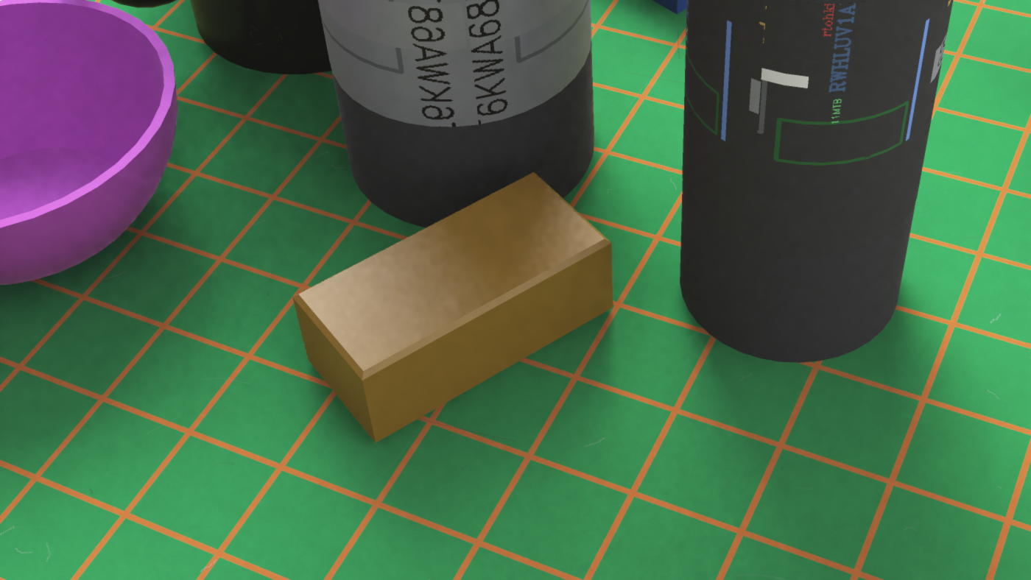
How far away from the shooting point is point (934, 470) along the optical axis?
1.205ft

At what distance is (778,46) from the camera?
1.055ft

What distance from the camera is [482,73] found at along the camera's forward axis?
394mm

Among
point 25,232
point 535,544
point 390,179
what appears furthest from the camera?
point 390,179

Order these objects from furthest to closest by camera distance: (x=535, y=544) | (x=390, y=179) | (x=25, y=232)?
(x=390, y=179) > (x=25, y=232) > (x=535, y=544)

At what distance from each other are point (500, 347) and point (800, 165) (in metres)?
0.094

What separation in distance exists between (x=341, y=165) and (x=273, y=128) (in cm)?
3.0

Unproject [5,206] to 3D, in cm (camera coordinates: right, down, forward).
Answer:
(-15.4, -2.5, 44.9)

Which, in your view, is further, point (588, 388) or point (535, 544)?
point (588, 388)

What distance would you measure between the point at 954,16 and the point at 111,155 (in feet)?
0.901

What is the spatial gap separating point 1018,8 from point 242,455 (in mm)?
292

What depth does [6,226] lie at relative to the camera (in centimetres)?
38.4

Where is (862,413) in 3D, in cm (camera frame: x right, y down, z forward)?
(8.9, 3.1, 38.1)

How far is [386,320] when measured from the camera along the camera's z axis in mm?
375

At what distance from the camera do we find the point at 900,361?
0.392 meters

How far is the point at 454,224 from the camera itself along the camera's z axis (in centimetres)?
39.8

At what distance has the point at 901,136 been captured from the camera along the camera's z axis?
34.4cm

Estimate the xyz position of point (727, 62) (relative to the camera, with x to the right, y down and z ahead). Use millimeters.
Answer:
(48, -51, 334)

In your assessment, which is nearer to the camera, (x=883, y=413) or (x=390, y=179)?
(x=883, y=413)

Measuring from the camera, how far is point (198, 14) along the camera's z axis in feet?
1.628

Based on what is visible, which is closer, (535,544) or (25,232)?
(535,544)

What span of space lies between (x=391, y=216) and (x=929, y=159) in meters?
0.161

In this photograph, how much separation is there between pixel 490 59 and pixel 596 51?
0.105m
